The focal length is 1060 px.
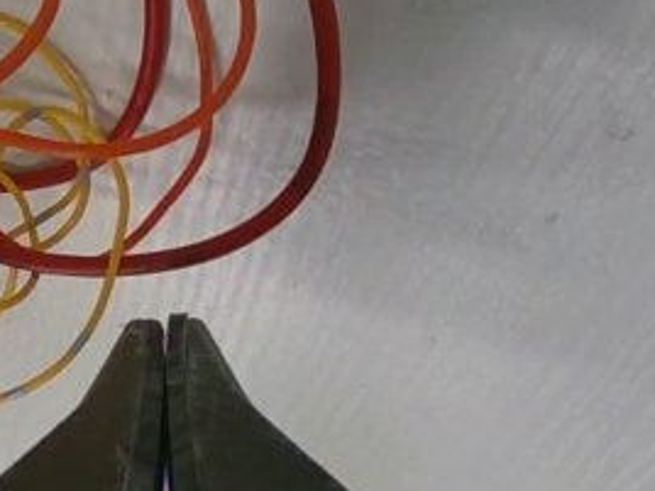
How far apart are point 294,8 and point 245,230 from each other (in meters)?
0.036

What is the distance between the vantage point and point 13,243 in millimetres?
168

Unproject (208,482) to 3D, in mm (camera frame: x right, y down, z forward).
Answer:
(-10, 19, 87)

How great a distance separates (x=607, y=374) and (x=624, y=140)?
0.046 m

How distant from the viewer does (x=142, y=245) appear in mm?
182

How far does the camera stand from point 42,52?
0.158 m

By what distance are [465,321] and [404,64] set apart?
0.163 ft

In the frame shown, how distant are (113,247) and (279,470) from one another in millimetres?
86

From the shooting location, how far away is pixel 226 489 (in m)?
0.085

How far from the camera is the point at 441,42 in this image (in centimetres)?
14.7

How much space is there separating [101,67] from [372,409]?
0.082 m

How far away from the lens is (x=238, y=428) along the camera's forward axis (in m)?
0.101

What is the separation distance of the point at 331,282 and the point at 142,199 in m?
0.035

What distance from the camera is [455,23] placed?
145mm

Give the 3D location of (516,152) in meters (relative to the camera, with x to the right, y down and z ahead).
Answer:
(0.027, -0.013, 0.157)

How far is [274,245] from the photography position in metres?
0.177

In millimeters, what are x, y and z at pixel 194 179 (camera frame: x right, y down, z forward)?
(-22, -11, 171)

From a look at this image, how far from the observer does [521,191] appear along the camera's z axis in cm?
16.1
